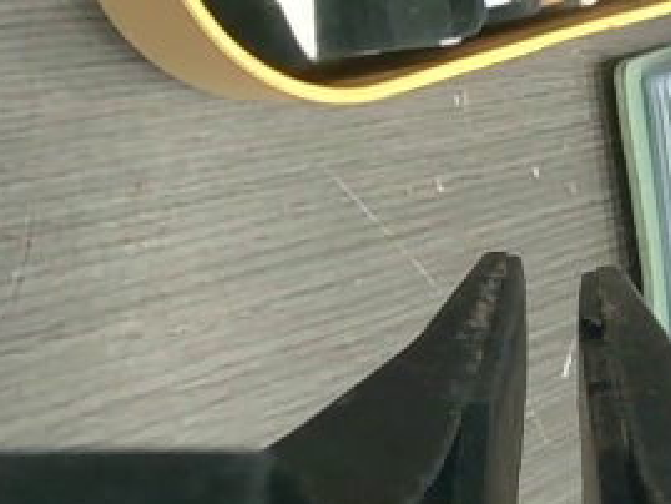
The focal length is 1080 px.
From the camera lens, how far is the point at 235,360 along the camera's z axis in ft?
0.809

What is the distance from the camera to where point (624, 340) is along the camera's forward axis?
0.339ft

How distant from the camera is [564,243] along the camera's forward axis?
302 mm

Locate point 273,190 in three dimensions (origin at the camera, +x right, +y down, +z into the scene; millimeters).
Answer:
(-13, -14, 247)

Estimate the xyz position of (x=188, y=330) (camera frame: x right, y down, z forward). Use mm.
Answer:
(-29, 16, 239)

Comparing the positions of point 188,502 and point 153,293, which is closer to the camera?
point 188,502

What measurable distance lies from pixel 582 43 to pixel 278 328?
12.1 cm

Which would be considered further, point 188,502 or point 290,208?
point 290,208

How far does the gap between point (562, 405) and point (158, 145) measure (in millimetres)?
142

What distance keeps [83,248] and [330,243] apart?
5.7cm

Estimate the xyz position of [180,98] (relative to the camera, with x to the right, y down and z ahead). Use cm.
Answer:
(-3.1, -3.2, 23.2)

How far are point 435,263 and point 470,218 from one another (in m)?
0.016

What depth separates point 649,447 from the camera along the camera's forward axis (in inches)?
3.04

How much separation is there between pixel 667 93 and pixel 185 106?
0.142m

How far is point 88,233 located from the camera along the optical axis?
0.738 feet

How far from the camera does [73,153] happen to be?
0.726 ft

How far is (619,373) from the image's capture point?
0.310ft

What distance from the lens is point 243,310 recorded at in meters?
0.246

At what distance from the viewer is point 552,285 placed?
301 mm

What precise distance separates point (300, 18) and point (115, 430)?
0.299ft
